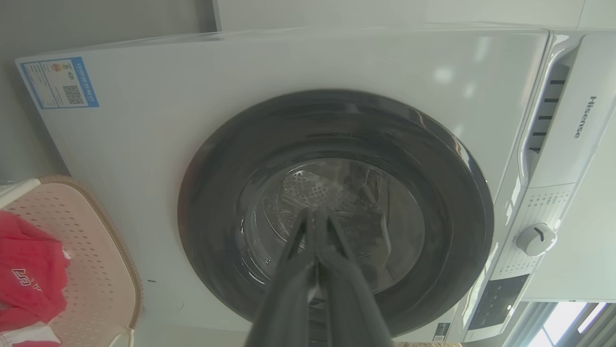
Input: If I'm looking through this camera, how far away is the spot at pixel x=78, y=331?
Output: 44.8cm
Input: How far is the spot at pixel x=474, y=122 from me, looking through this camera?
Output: 35.6cm
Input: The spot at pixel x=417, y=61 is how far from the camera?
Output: 33.5cm
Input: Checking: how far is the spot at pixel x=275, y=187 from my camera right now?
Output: 44.7cm
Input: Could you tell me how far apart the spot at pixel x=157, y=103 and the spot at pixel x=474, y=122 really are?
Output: 42.7cm
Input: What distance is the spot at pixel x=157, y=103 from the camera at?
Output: 40.4cm
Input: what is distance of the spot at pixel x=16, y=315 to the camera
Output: 33.6cm
